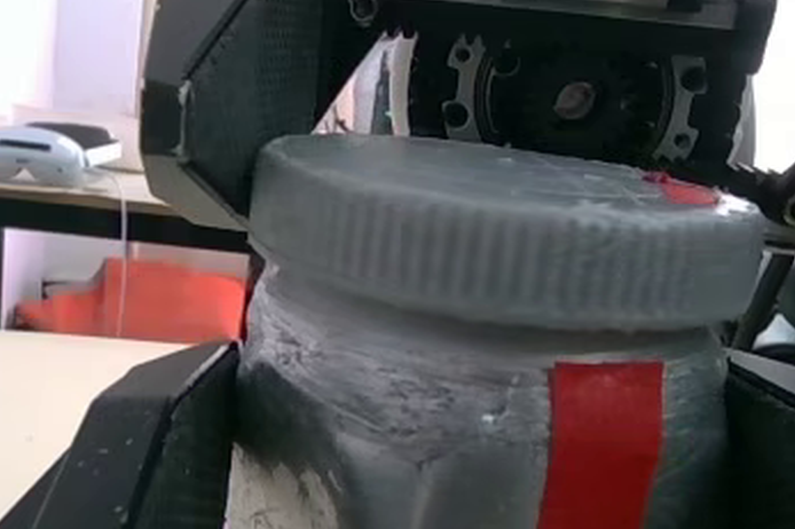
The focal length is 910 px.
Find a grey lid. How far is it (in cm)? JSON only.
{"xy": [489, 234], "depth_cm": 7.2}
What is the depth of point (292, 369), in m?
0.084
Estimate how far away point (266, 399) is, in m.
0.089
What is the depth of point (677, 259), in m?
0.074
